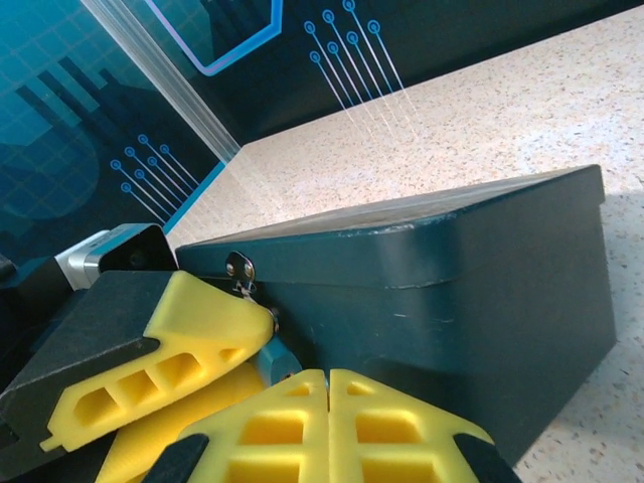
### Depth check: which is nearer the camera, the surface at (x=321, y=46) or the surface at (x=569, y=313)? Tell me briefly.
The surface at (x=569, y=313) is nearer the lens.

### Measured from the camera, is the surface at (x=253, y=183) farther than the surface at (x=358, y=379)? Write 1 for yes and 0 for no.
1

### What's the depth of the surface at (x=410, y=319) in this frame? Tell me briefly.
Looks like 0.101 meters.

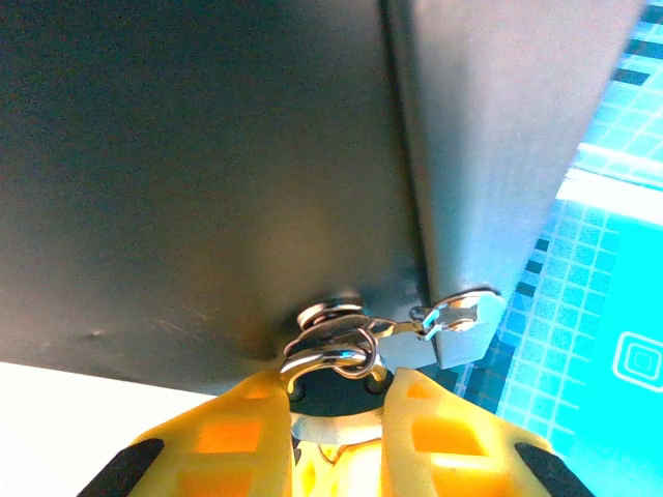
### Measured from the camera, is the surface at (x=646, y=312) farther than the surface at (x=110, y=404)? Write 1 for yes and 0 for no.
1

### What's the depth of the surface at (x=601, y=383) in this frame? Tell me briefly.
Looks like 0.613 meters.

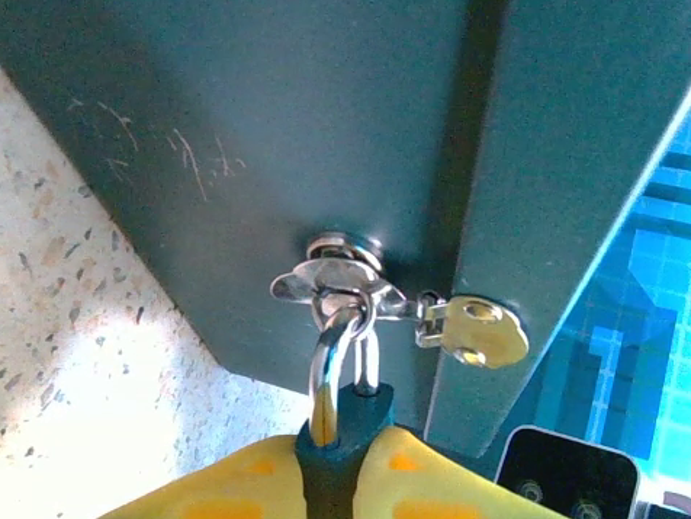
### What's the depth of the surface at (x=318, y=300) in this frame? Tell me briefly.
Looks like 0.088 meters.

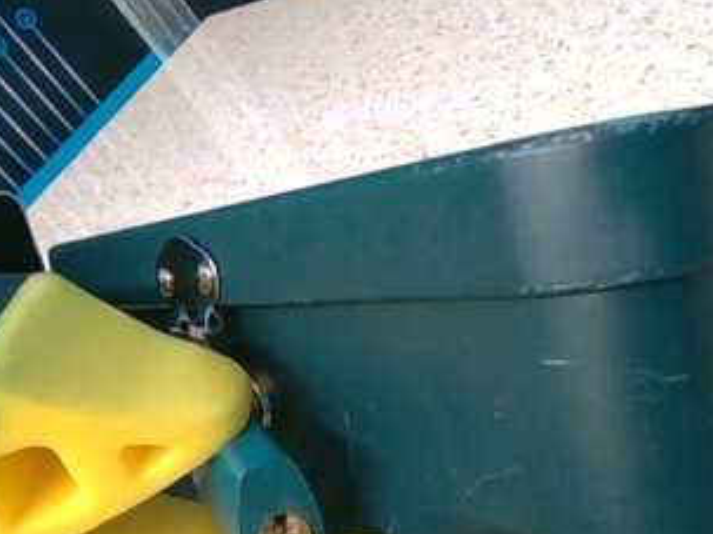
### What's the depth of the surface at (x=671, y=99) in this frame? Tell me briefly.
Looks like 0.356 meters.

